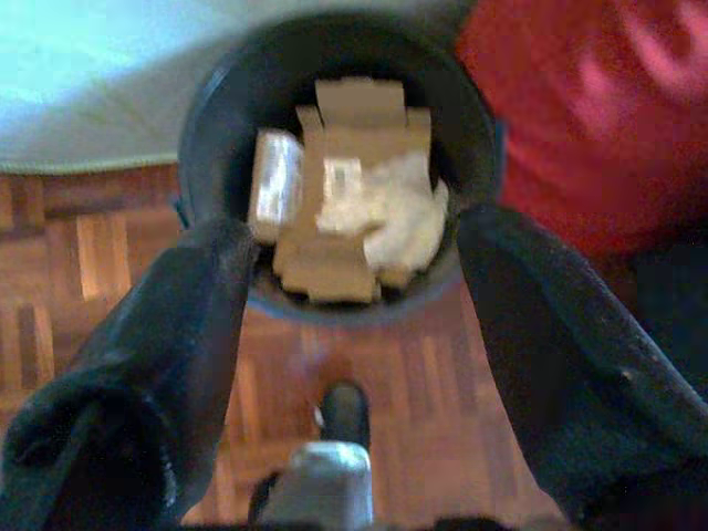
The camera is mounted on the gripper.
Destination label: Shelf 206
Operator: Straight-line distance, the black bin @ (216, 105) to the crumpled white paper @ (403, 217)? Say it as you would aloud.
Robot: Twenty-four centimetres.
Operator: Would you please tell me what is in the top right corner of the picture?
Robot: It is something bright red that looks like fabric.
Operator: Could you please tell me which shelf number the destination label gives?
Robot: The destination label gives shelf 206.
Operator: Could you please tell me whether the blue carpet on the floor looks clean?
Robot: The floor is brown wood, not blue carpet.
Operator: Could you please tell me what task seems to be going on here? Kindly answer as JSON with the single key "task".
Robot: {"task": "collecting or sorting waste in a bin"}
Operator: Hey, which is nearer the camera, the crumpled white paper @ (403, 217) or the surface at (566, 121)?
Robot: The surface at (566, 121).
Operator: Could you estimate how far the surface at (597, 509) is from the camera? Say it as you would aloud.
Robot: Six centimetres.
